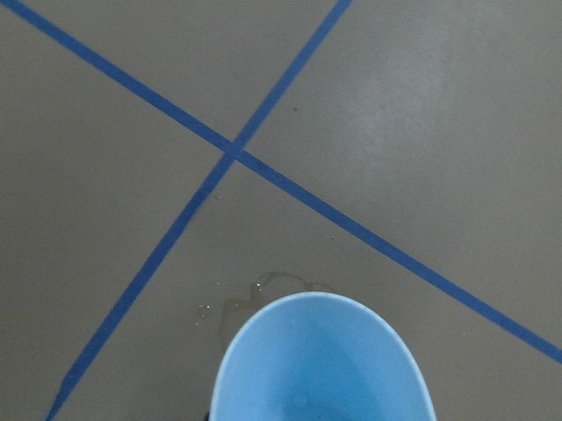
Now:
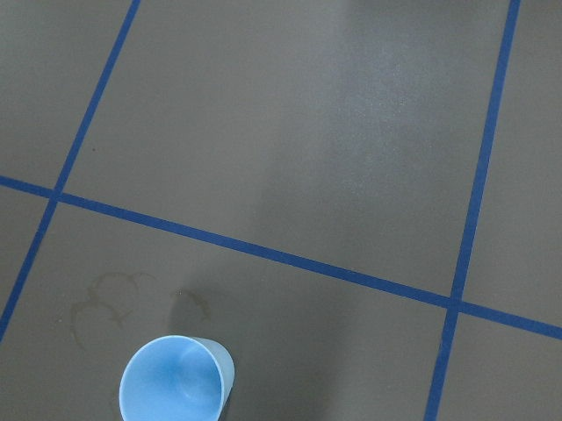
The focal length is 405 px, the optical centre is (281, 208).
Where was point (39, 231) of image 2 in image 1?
[202, 191]
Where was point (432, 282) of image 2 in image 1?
out of view
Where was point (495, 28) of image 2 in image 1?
out of view
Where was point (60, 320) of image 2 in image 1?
[206, 314]
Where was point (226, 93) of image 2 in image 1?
[467, 103]
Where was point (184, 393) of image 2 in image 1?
out of view
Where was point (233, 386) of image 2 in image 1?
out of view
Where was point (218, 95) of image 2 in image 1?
[457, 101]
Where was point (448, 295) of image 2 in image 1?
out of view
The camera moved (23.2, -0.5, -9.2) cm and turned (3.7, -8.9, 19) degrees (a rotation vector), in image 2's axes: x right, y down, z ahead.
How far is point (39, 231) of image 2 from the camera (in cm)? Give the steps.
In image 1: (202, 191)
Lens distortion: small
Corrected for the turn = (202, 191) rotated by (-3.7, 8.9, -19) degrees = (268, 233)
Parallax in x = 268 - 39 = 229 px
Pixels from centre = 268 - 281 = -13 px
Depth = (focal length * move right - pixels from centre * move ahead) / parallax = (405 * 23.2 - (-13) * (-9.2)) / 229 = (9396 - 119.6) / 229 = 9276.4 / 229 = 40.5 cm
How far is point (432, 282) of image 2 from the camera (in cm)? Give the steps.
In image 1: out of view, so can't triangulate
Estimated depth ~ 36.1 cm
